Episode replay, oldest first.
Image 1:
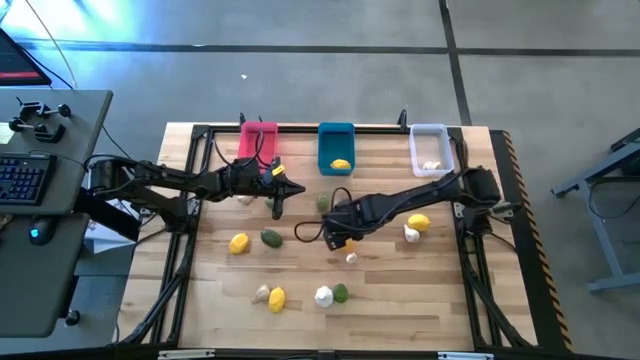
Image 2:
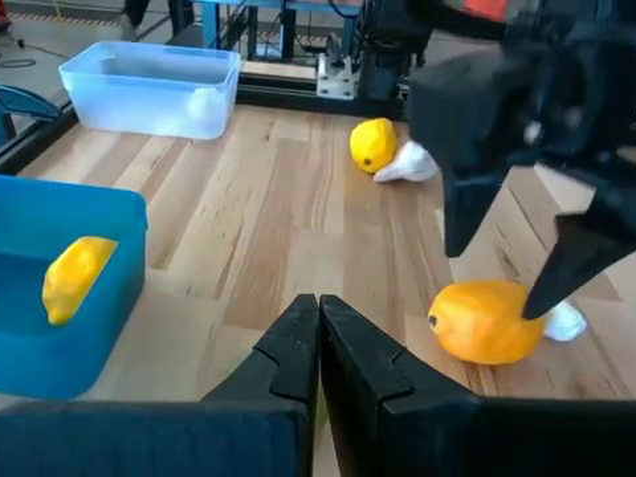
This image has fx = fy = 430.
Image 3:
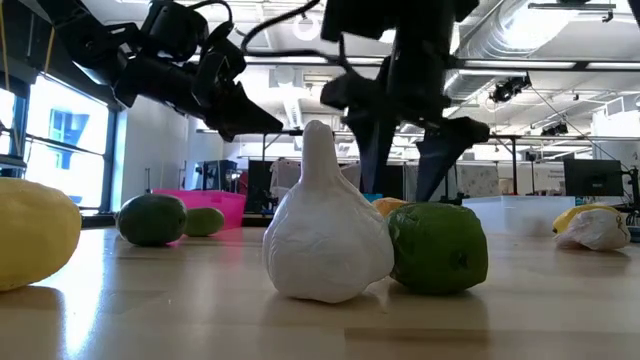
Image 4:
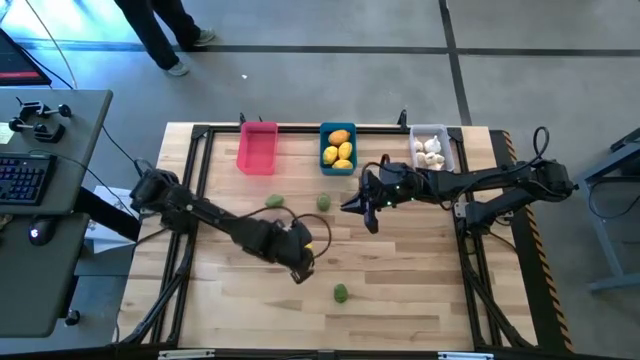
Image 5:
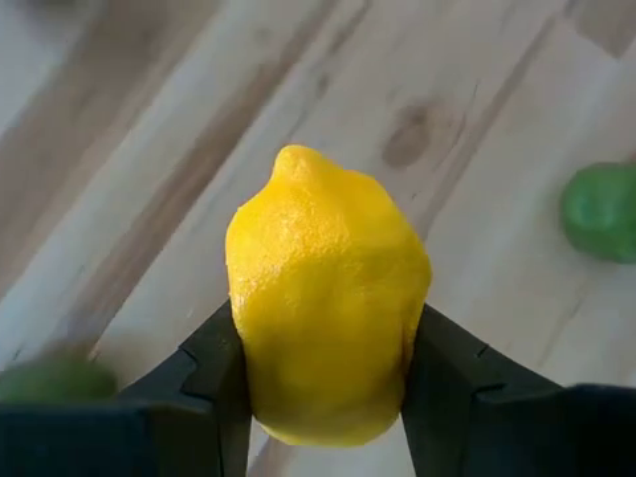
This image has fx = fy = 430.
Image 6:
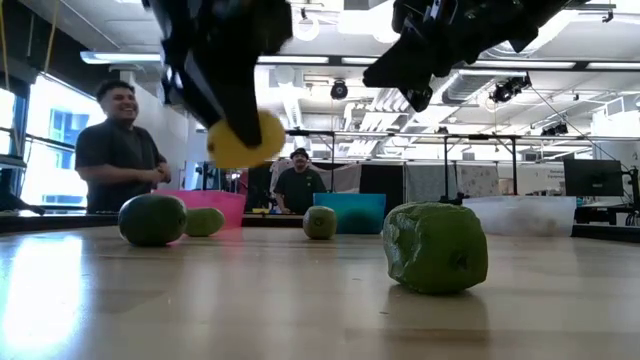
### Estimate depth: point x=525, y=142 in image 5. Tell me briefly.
Somewhere near 22.0 cm.

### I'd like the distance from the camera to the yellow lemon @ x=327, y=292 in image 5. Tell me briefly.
Depth: 7.6 cm.

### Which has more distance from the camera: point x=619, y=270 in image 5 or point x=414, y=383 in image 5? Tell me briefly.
I think point x=619, y=270 in image 5.

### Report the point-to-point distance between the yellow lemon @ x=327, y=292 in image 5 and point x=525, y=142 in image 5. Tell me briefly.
Around 18.4 cm, point to point.

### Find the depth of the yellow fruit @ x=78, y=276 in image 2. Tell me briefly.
Around 24.5 cm.

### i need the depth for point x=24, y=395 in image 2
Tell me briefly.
22.8 cm.

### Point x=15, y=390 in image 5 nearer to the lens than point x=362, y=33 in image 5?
yes

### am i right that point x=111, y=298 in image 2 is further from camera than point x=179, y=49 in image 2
no

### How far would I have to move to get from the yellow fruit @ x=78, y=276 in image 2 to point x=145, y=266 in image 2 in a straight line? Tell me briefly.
They're about 5.5 cm apart.

